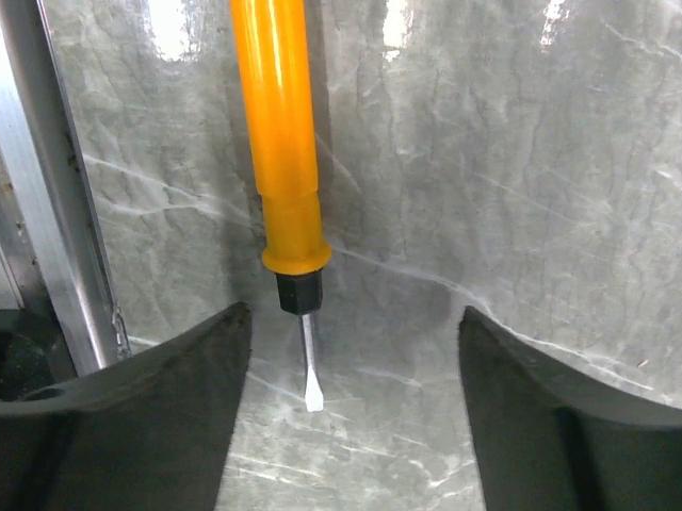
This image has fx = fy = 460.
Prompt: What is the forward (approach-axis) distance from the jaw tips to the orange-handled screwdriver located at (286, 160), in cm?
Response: 0.8 cm

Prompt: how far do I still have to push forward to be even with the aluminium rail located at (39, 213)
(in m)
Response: 0.007 m

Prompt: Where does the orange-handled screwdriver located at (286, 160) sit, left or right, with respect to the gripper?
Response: left

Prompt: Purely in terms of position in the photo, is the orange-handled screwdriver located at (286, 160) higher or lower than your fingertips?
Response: higher

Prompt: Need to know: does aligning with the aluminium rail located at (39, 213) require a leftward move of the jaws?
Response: yes

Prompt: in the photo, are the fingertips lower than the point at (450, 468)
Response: no

